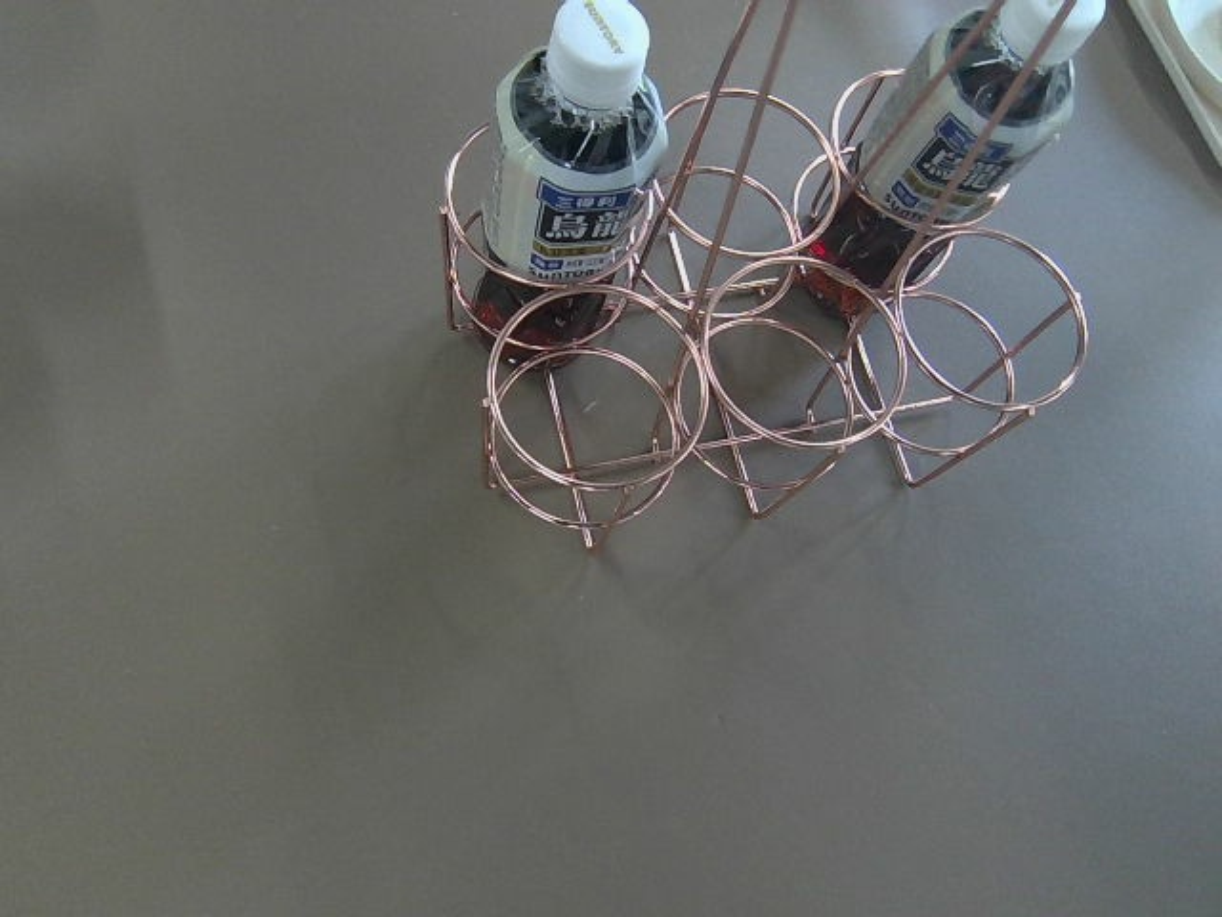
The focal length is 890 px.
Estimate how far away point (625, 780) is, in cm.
40.6
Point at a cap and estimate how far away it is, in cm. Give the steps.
Position in the image: (600, 37)
Edge pixels: (548, 54), (646, 54)
Size in pixels = 646 - 548 = 98 px
Real size: about 3.0 cm
Distance from the camera = focal length * real size / size in pixels = 890 * 3.0 / 98 = 27.2 cm
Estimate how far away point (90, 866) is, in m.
0.365
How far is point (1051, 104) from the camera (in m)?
0.335
